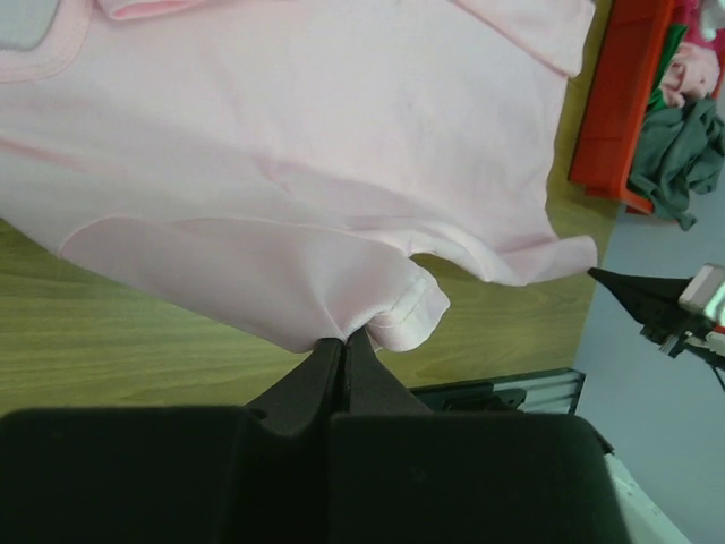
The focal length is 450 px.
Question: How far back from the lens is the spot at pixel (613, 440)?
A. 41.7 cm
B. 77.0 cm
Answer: B

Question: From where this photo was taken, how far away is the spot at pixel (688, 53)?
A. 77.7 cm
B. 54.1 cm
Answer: B

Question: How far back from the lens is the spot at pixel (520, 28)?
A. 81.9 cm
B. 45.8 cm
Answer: B

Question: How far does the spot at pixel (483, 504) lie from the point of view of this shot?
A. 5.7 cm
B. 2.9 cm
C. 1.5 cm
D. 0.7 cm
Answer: B

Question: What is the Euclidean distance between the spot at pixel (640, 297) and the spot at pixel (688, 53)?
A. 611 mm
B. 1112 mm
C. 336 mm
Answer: C

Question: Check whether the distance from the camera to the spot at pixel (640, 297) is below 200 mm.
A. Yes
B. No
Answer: B

